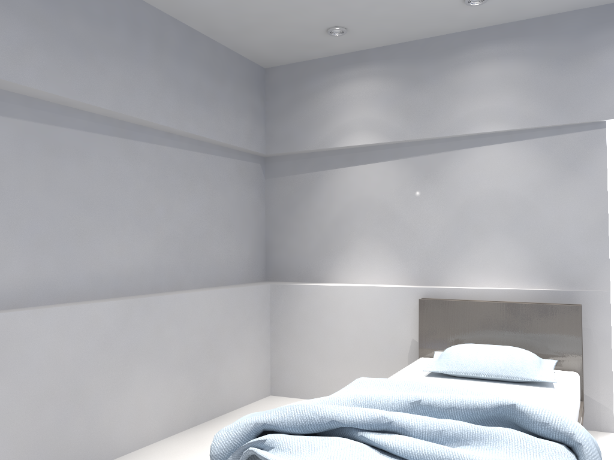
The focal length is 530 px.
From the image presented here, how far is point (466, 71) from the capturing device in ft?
12.5

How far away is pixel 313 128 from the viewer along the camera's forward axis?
172 inches

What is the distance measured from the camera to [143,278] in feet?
11.3

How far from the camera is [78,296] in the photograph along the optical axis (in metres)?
3.01

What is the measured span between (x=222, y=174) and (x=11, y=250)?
1794 millimetres

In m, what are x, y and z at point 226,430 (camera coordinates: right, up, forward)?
(-0.31, -0.78, 2.07)

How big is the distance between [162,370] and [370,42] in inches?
110

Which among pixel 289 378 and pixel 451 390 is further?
pixel 289 378

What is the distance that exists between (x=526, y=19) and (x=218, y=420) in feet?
11.4

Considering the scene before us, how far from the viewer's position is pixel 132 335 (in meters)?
3.15

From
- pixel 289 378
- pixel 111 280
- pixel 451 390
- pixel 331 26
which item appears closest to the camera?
pixel 451 390

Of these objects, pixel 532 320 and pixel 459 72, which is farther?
pixel 459 72

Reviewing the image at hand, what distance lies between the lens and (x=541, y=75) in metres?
3.60

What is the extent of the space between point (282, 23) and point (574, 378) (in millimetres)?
2925

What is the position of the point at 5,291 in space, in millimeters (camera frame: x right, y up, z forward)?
(-1500, -308, 2641)

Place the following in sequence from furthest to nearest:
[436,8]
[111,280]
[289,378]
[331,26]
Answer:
[289,378] > [331,26] > [436,8] > [111,280]

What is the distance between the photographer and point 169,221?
12.0ft

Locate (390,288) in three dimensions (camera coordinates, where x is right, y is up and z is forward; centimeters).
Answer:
(62, -44, 395)

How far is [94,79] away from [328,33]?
5.54 ft

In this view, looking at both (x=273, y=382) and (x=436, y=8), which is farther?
(x=273, y=382)

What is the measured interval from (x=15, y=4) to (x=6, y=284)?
4.48 feet

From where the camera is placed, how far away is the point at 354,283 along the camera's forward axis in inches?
168

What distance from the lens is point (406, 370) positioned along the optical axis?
331 centimetres
